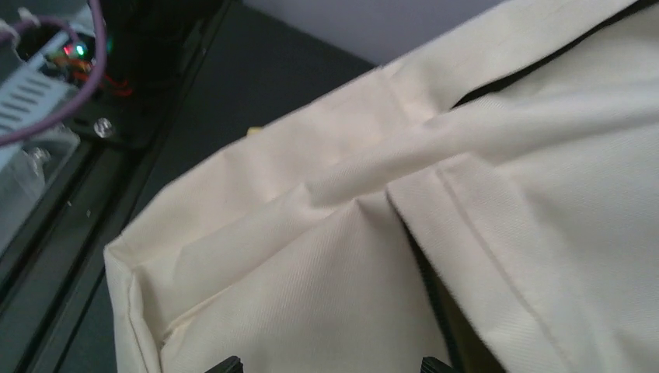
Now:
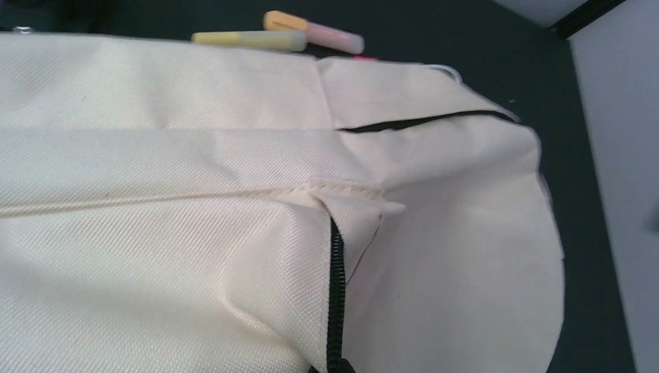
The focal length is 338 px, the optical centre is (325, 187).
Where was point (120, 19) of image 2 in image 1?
[183, 118]
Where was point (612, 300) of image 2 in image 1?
out of view
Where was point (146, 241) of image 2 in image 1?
[243, 309]
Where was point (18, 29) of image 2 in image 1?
[101, 123]
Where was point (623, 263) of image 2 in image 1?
out of view
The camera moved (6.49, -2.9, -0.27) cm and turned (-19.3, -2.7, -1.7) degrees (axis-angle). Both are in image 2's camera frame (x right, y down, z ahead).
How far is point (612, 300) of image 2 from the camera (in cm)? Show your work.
In image 1: out of view, so can't triangulate
Depth ≈ 48.5 cm
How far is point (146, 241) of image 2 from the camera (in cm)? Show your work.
In image 1: (243, 309)
Lens distortion: small
Without the rotation = (243, 309) rotated by (19.3, 2.7, 1.7) degrees = (262, 188)
Disparity in x = 262 − 146 = 116 px
Pixels from centre = 262 − 325 = -63 px
Depth = (focal length × move right − pixels from centre × move ahead) / disparity = (338 × 6.49 − (-63) × (-0.27)) / 116 = (2193.62 − 17.01) / 116 = 2176.61 / 116 = 18.8 cm
